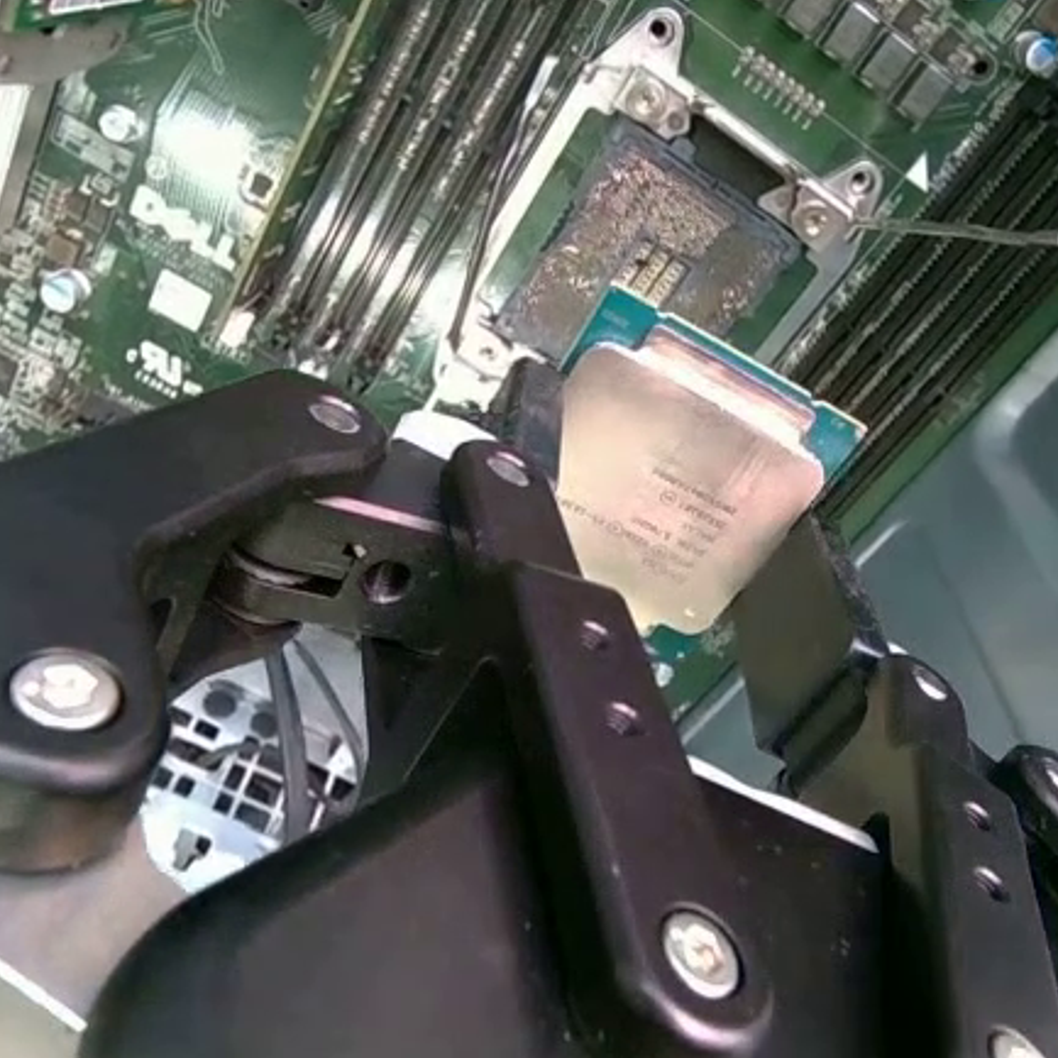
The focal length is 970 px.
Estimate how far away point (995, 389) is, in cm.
24.5
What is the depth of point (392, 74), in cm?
20.8
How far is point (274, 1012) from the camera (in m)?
0.05
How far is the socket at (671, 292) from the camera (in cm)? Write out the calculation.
Real size ≈ 5.7 cm
Edges: (557, 223), (757, 345)
Apparent size = √((757 − 557)² + (345 − 223)²) = 234 px
Distance = focal length × real size ÷ apparent size = 970 × 5.7 ÷ 234 = 23.6 cm
